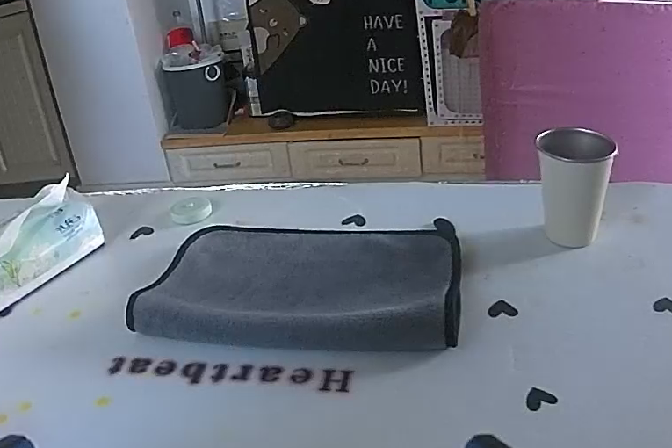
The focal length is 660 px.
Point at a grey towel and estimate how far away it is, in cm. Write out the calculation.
Pixel: (233, 285)
Opposite edges: (140, 290), (460, 284)
Size in pixels = sqrt((460 - 140)^2 + (290 - 284)^2) = 320 px
Actual size ≈ 29.8 cm
Depth = focal length * actual size / size in pixels = 660 * 29.8 / 320 = 61.5 cm
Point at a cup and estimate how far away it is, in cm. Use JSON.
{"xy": [565, 150], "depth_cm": 60.4}
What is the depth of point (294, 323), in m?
0.551
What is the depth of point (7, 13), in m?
2.343
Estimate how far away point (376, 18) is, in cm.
207.5
